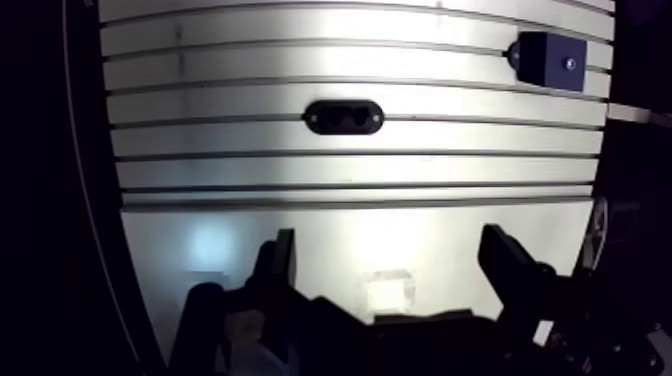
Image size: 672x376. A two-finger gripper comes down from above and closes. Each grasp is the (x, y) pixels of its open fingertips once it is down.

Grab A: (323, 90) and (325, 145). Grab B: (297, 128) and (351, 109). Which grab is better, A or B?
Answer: A

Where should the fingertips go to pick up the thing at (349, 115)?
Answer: [[332, 95], [343, 140]]

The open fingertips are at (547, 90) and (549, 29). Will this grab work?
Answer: Yes

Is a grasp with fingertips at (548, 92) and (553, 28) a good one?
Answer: Yes

